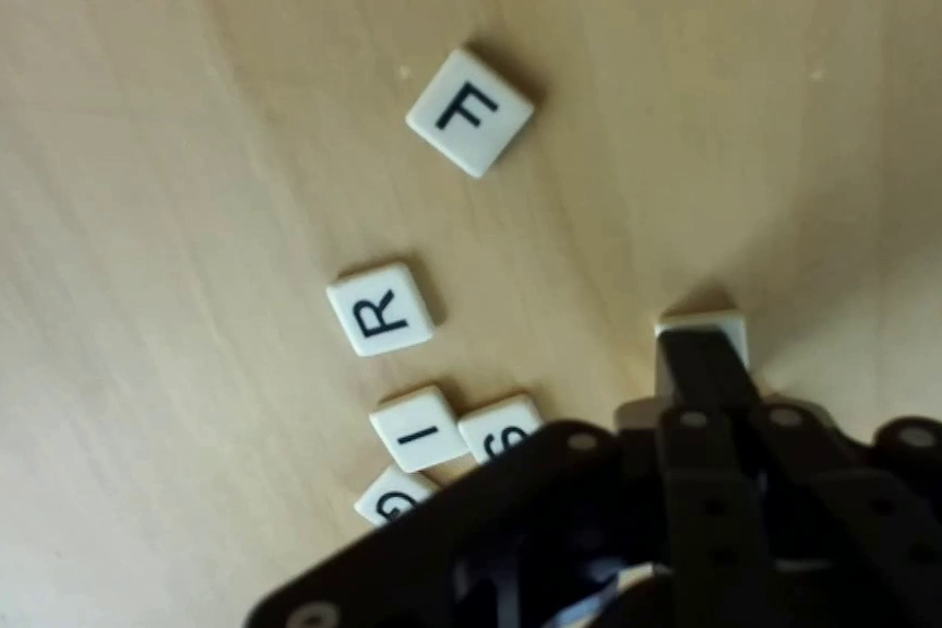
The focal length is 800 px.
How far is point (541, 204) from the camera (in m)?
0.17
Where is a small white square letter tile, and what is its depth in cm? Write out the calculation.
Position in the image: (415, 426)
Opposite edges: (402, 396), (431, 465)
Size in the image = sqrt((431 - 402)**2 + (465 - 396)**2) = 75 px
Physical size ~ 1.9 cm
Distance = focal length * physical size / size in the image = 800 * 1.9 / 75 = 20.3 cm
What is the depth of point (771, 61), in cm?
14.9
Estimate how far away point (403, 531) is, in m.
0.10
